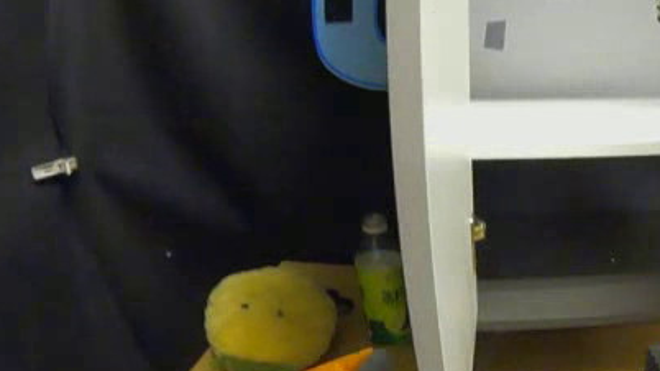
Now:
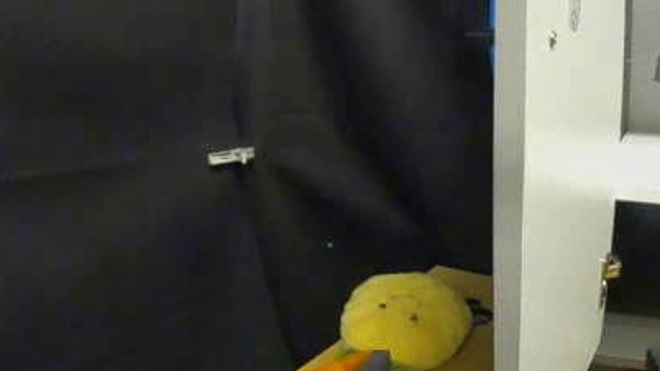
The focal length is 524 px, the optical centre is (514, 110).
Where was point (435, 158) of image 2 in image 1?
[264, 148]
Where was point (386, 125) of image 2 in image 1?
[209, 118]
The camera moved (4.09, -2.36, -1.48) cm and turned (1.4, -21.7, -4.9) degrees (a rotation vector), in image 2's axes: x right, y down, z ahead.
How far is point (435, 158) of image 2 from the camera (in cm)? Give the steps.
Match in image 1: (264, 148)
Lens distortion: too large to triangulate
Depth by eye: about 90.3 cm
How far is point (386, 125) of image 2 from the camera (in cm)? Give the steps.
Match in image 1: (209, 118)
Lens distortion: too large to triangulate
Depth by eye: about 91.7 cm
